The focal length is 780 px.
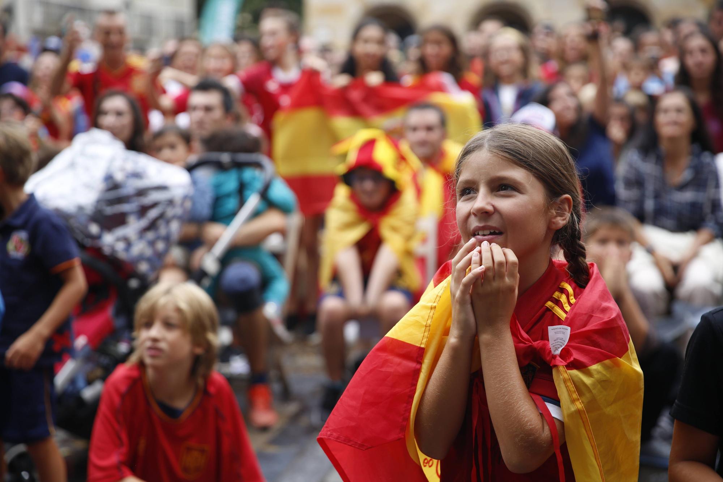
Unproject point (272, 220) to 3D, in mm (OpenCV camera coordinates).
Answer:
(-562, -130, 4934)

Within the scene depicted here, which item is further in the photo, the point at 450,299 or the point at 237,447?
the point at 237,447

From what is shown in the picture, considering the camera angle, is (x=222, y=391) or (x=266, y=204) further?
(x=266, y=204)

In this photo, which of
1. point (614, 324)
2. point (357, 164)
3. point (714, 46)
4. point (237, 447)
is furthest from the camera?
point (714, 46)

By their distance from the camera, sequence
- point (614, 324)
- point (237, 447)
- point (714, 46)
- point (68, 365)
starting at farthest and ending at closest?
point (714, 46) > point (68, 365) > point (237, 447) > point (614, 324)

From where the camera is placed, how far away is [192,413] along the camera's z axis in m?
3.09

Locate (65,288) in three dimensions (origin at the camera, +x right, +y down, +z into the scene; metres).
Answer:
(-1.24, 0.20, 3.27)

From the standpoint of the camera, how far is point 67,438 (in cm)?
432

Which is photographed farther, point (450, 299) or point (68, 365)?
point (68, 365)

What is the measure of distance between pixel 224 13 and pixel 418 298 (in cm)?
1084

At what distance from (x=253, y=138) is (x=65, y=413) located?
2.19 m

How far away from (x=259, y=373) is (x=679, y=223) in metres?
2.90

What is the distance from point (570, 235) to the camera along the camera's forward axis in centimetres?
196

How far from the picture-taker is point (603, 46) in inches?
219

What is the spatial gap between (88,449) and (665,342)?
10.1ft

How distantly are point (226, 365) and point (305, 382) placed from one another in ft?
1.91

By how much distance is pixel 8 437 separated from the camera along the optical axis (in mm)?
3148

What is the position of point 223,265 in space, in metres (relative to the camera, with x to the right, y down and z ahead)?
(-0.85, 0.15, 4.83)

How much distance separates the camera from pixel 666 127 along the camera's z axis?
207 inches

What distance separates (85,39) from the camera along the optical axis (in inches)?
282

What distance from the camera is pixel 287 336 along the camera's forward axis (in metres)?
5.18

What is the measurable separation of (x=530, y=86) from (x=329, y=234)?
2.75 meters

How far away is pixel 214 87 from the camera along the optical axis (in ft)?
18.6
